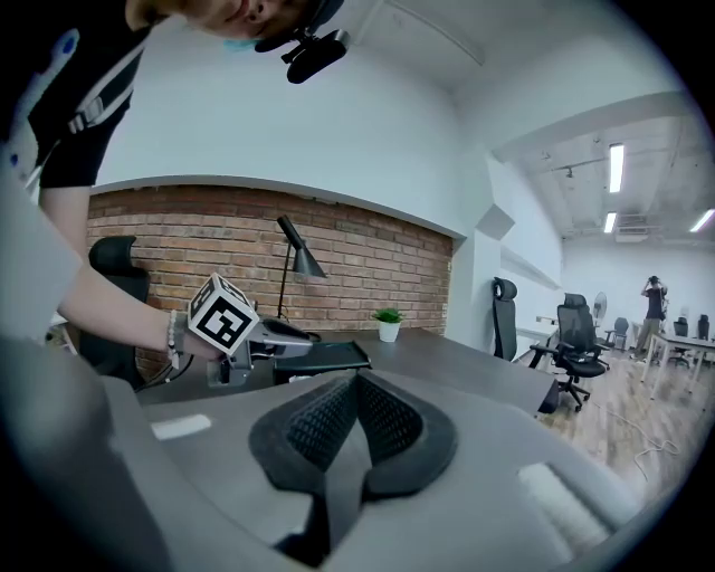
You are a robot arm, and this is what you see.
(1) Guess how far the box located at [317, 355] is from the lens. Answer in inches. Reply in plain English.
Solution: The box located at [317, 355] sits 17.5 inches from the camera.
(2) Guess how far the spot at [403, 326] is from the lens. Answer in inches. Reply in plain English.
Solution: The spot at [403, 326] sits 42.0 inches from the camera.
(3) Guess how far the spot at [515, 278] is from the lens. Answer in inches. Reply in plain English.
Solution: The spot at [515, 278] sits 69.9 inches from the camera.
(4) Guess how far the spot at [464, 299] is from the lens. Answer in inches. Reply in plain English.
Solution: The spot at [464, 299] sits 43.1 inches from the camera.
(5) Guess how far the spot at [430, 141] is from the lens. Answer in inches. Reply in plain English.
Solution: The spot at [430, 141] sits 36.6 inches from the camera.
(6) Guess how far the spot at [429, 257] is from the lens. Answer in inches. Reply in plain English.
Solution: The spot at [429, 257] sits 43.7 inches from the camera.
